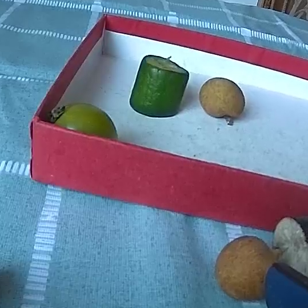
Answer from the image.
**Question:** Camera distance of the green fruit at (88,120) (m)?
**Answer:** ~0.197 m

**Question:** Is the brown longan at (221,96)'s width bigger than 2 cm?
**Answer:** yes

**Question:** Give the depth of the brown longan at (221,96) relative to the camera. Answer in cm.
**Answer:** ~26.9 cm

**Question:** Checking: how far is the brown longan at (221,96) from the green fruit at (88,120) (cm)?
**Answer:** ~11.0 cm

